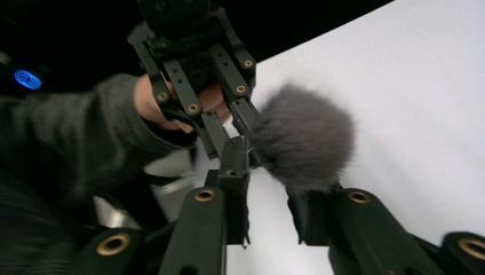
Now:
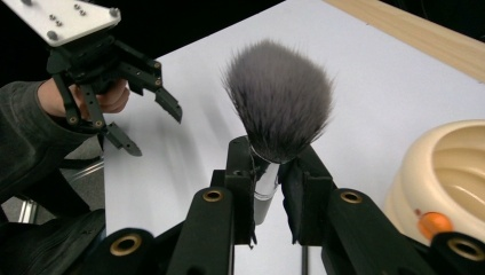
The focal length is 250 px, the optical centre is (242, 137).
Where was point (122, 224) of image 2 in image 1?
hidden
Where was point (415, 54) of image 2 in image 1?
out of view
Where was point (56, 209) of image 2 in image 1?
[143, 219]
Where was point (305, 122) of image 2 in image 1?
moved
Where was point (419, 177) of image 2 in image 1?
out of view
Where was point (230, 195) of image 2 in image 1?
on the gripper
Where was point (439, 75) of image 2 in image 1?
out of view
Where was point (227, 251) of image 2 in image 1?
on the gripper
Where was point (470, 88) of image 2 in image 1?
out of view
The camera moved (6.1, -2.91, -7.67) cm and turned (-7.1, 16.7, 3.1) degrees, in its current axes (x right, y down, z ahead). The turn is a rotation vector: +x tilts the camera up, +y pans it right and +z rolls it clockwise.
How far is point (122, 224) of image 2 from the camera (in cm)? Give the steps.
Match in image 1: hidden, so can't triangulate
Estimated depth ≈ 31.2 cm
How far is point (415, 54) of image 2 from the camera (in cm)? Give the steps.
Match in image 1: out of view, so can't triangulate
Estimated depth ≈ 36.5 cm
